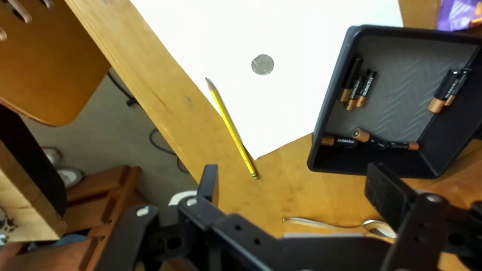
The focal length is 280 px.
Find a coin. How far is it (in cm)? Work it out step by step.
Position in the image: (263, 65)
Opposite edges: (251, 64), (273, 64)
Span in the image = 273 - 251 = 22 px
Real span: about 2.5 cm
Distance from the camera = focal length * real span / span in the image = 280 * 2.5 / 22 = 31.8 cm
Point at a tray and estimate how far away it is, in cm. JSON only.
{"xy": [338, 160], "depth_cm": 34.8}
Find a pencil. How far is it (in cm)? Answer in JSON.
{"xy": [233, 130], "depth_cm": 35.7}
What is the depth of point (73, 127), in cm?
132.5
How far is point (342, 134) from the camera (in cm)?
36.0
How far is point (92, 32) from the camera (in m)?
0.28
